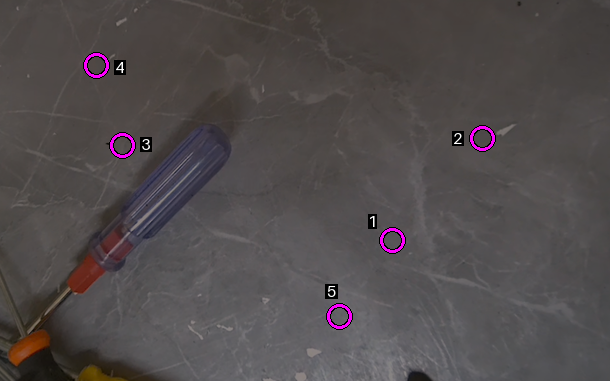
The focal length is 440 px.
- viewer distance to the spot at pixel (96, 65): 20.4 cm
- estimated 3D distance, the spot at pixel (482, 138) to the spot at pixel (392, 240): 5.8 cm
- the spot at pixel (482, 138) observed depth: 21.9 cm
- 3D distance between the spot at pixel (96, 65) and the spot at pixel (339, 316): 16.7 cm
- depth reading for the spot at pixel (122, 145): 20.9 cm
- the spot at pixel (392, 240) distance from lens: 22.0 cm
